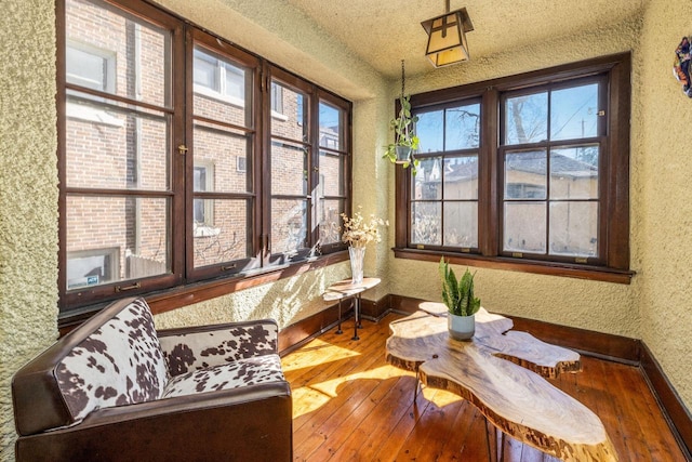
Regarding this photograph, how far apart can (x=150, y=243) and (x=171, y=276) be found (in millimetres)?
222

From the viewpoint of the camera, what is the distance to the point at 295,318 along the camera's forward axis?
2840 millimetres

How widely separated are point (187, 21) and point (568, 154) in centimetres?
304

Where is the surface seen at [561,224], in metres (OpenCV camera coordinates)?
(1.87, -0.06, 2.86)

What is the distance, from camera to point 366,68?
321 centimetres

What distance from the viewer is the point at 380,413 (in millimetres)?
1945

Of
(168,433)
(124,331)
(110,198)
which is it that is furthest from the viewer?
(110,198)

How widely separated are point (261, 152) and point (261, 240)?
669 millimetres

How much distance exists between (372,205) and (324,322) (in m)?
1.30

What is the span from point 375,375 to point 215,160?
1877mm

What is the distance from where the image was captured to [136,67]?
1.82m

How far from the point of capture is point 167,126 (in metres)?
1.95

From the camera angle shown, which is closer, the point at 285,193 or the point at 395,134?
the point at 285,193

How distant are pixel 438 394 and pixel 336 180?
7.06 feet

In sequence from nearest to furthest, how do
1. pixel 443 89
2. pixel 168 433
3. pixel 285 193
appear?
pixel 168 433, pixel 285 193, pixel 443 89

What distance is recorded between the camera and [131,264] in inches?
71.0

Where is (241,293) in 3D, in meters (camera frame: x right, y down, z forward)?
(-0.73, 0.44, 2.31)

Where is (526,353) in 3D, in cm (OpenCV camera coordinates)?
(96, 65, 175)

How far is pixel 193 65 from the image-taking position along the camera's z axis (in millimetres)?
2055

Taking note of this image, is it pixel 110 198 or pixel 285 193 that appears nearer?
pixel 110 198

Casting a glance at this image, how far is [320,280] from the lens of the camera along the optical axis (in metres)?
3.08

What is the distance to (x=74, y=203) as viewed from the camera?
1.58 metres
